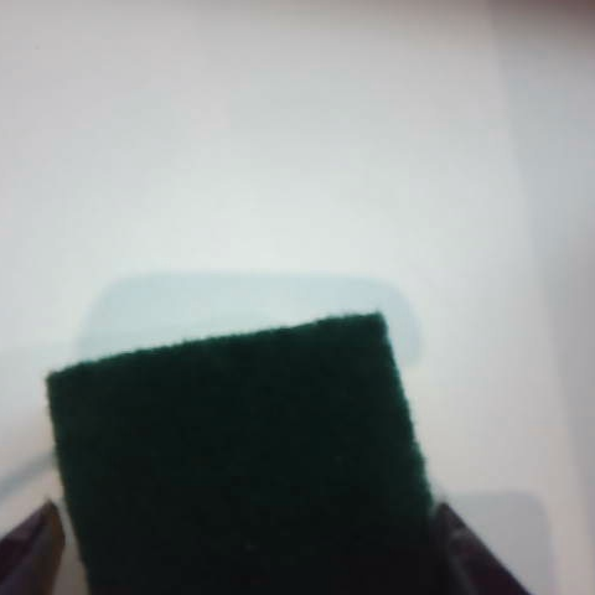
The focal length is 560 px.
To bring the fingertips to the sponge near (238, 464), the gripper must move 0.2 cm left, 0.2 cm up and 1.1 cm forward.
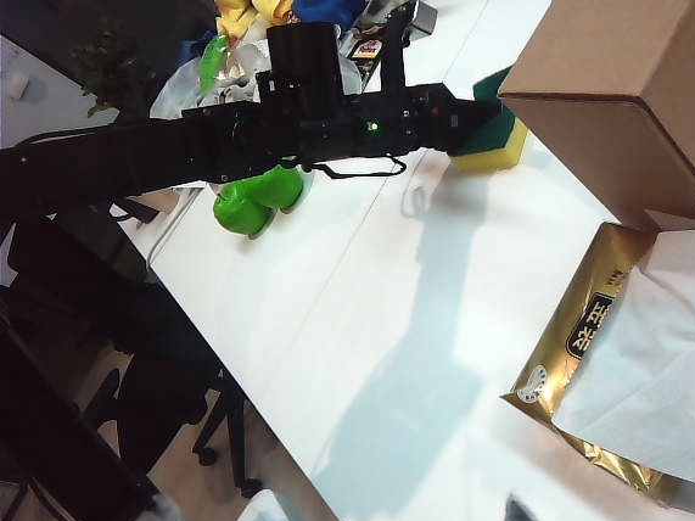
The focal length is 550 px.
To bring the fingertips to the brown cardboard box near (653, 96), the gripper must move 10.8 cm right, 3.1 cm up and 17.1 cm forward.
